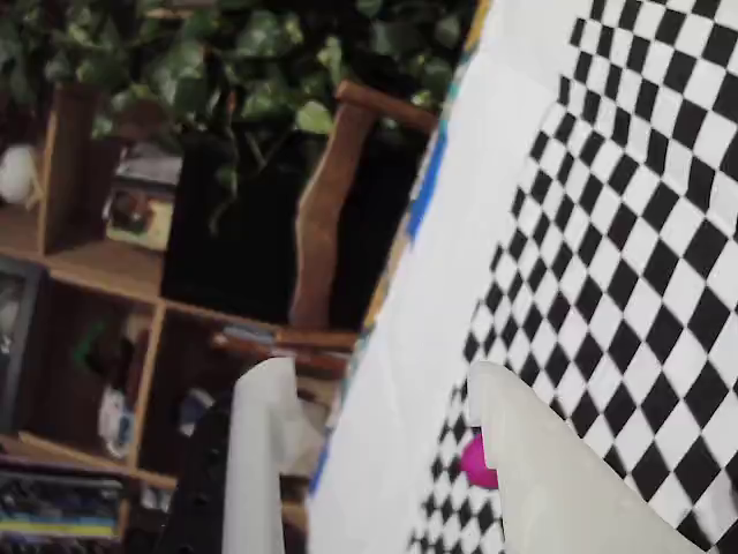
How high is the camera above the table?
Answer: 0.172 m
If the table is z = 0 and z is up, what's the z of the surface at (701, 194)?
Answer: 0.000 m
